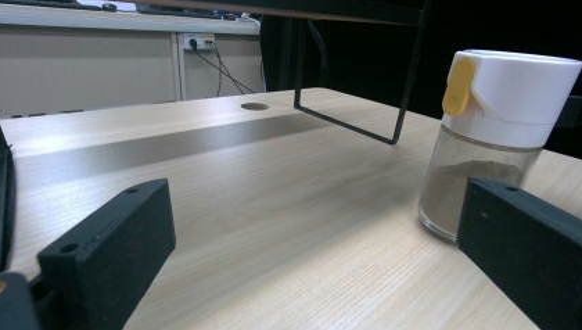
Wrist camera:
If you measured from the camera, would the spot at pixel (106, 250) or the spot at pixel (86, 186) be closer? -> The spot at pixel (106, 250).
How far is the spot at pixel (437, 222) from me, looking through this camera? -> 23 cm.
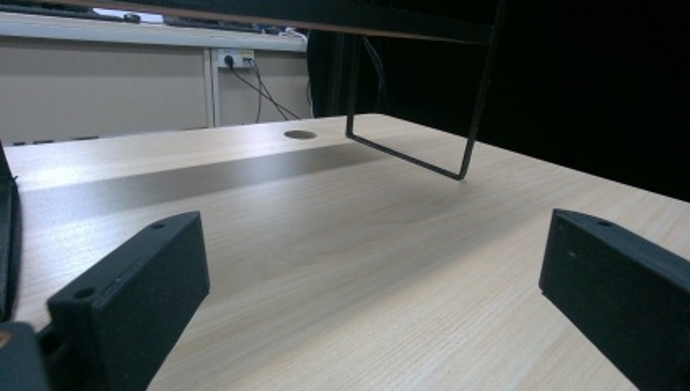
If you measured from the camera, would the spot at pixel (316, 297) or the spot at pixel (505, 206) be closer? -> The spot at pixel (316, 297).
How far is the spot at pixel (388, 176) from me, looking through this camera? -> 43 cm.
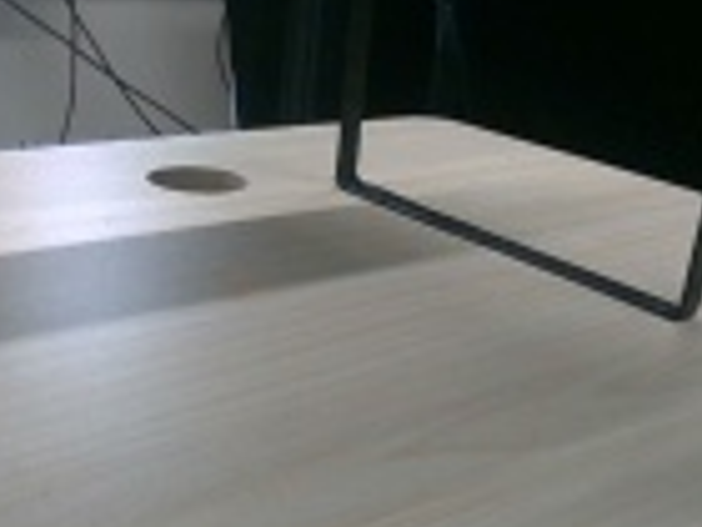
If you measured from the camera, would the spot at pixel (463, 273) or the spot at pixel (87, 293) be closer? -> The spot at pixel (87, 293).
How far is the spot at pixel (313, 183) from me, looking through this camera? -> 59 cm.
